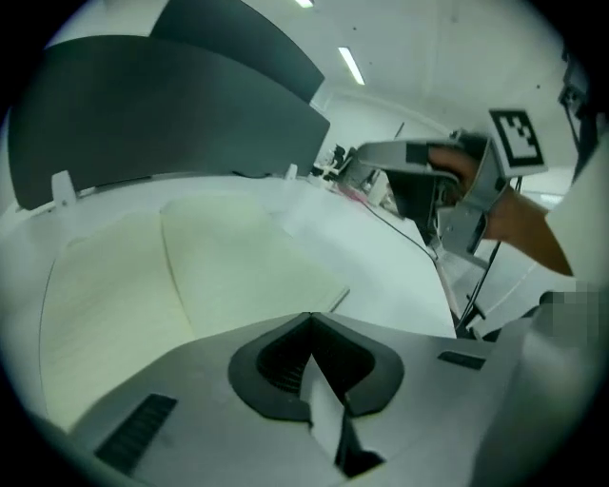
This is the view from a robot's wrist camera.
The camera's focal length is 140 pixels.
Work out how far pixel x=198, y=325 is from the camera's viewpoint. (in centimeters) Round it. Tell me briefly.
The distance from the camera to pixel x=198, y=325 is 8 centimetres.
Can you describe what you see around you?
I'm looking over a white table with a large, pale yellowish, open book-like item lying on it, and dark panels standing behind it. To the right, a person's hand is holding a gripper device with a black-and-white marker on it. Some clutter sits farther back, under a white ceiling with lights.
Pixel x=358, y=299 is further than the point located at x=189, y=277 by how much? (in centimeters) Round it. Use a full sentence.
Relative to the point located at x=189, y=277, pixel x=358, y=299 is further back by 6 centimetres.
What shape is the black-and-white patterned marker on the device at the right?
Roughly square
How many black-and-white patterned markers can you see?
One
